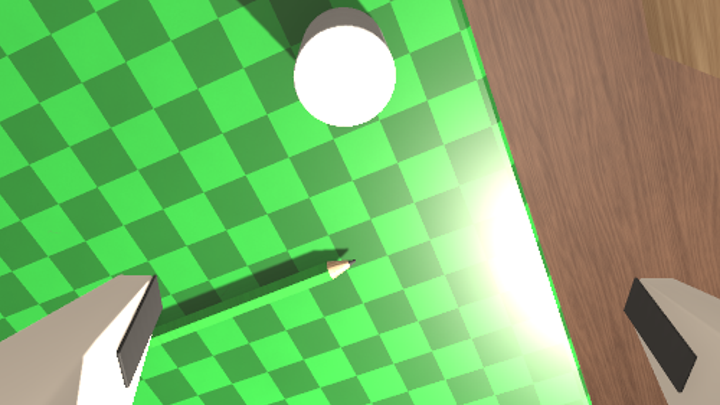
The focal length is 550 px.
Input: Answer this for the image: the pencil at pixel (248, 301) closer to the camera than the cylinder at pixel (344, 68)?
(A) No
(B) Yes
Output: (A)
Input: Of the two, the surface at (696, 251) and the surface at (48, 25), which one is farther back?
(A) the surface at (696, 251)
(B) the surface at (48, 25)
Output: (A)
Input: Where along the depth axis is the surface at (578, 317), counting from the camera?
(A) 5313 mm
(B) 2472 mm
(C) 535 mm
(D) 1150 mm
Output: (D)
